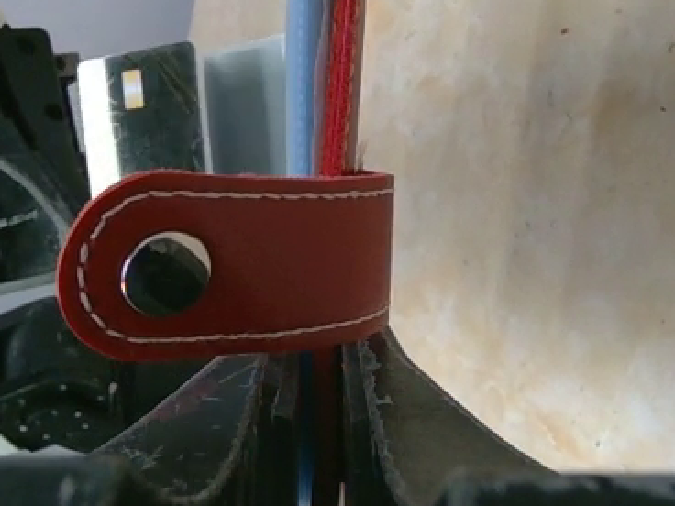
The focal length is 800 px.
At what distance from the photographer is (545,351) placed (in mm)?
284

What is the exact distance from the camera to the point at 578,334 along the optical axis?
270mm

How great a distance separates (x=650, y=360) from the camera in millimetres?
243

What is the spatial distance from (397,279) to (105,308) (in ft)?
0.941

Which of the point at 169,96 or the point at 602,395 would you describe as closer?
the point at 169,96

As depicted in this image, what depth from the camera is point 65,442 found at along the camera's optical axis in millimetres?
478

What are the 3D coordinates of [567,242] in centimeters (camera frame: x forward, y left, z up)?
(27.8, -8.1, 0.4)

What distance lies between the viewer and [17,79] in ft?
0.969

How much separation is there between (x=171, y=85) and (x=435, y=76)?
0.172 m

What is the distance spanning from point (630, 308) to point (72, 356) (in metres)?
0.343

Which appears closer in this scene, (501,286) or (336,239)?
(336,239)

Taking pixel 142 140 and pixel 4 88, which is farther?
pixel 4 88

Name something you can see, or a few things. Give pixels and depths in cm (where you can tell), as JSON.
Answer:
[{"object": "blue card", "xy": [303, 44], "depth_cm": 12.2}, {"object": "red card holder", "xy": [353, 24]}]

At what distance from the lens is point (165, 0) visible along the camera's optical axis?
0.767 m

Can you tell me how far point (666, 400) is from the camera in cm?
23.7

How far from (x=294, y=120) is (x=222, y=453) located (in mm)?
62

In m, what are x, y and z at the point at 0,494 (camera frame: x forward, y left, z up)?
(0.034, 0.014, -0.010)

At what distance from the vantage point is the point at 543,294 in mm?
287
